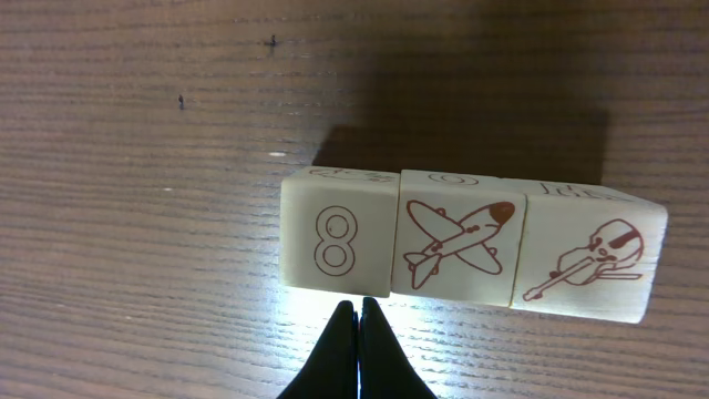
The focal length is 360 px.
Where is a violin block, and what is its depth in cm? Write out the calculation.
Pixel: (594, 227)
Endpoints: (521, 243), (658, 259)
Apparent span = √((658 − 521)² + (259 − 243)²) = 138 px
True span ≈ 3.0 cm
Distance from the camera = focal length × true span ÷ apparent span = 360 × 3.0 ÷ 138 = 7.8 cm
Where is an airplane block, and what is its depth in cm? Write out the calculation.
Pixel: (461, 210)
Endpoints: (397, 229), (518, 244)
Apparent span = √((518 − 397)² + (244 − 229)²) = 122 px
True span ≈ 2.9 cm
Distance from the camera = focal length × true span ÷ apparent span = 360 × 2.9 ÷ 122 = 8.6 cm
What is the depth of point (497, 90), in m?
0.11
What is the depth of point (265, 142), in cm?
12.3
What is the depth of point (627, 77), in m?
0.10
